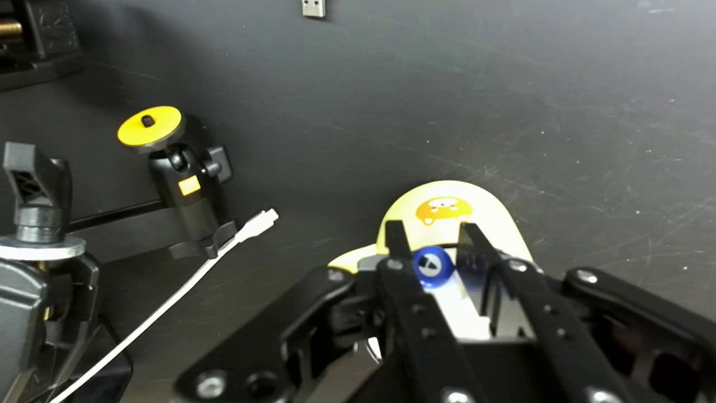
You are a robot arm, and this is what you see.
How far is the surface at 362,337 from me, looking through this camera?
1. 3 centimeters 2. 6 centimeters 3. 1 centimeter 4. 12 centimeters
4
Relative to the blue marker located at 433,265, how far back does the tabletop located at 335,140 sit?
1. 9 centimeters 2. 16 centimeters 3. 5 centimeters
1
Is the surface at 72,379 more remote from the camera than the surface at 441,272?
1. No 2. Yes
2
